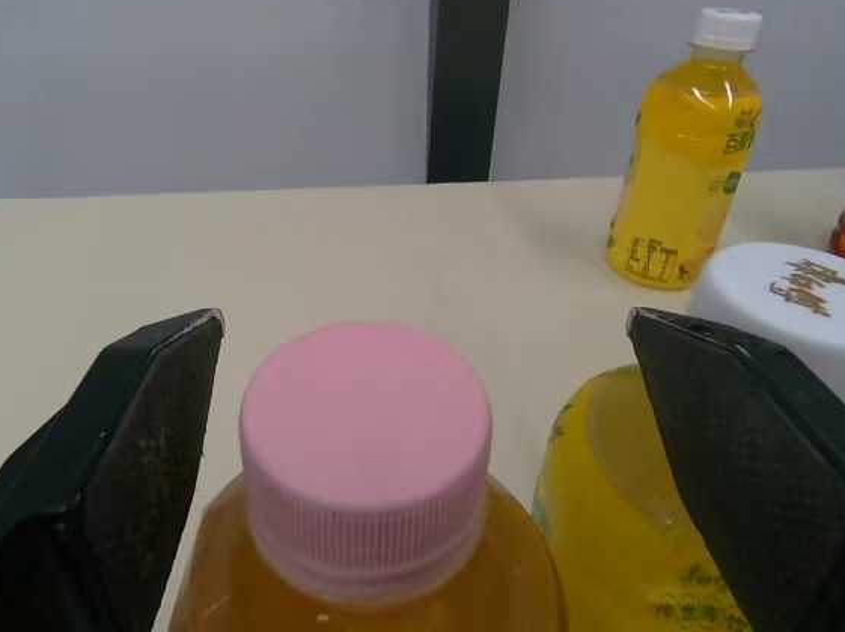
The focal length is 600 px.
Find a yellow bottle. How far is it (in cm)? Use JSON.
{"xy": [699, 113], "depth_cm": 30.7}
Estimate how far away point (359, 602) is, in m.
0.07
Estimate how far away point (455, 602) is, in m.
0.07
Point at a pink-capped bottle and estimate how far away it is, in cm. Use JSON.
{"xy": [365, 519], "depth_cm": 6.3}
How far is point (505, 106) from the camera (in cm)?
61.7
